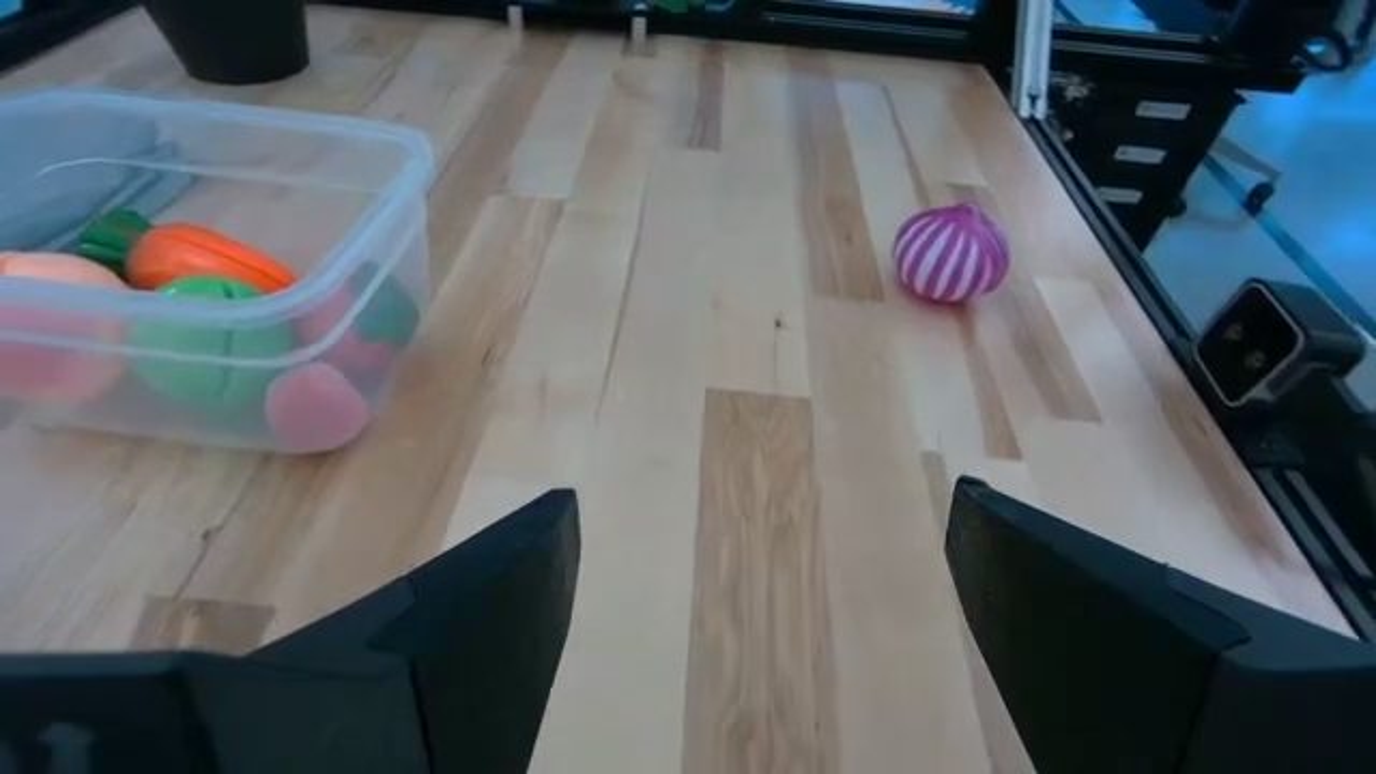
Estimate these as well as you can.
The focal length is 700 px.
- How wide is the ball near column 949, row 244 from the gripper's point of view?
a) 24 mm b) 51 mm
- b
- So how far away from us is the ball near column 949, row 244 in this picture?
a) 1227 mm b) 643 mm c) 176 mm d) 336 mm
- d
